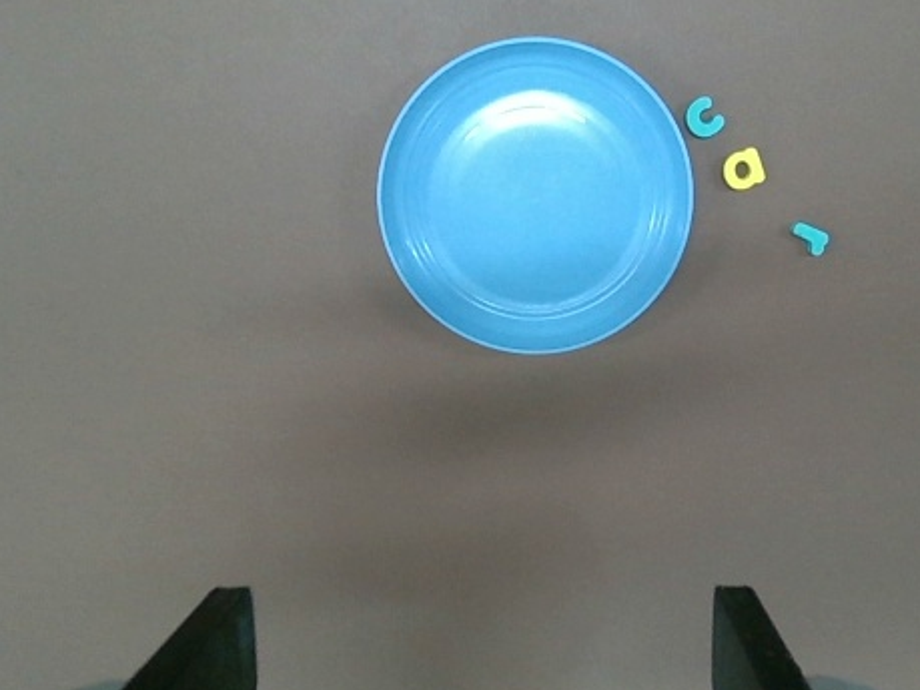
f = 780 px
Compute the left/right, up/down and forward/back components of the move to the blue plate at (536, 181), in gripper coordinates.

right: 10 millimetres, up: 115 millimetres and forward: 350 millimetres

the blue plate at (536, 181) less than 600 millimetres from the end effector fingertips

yep

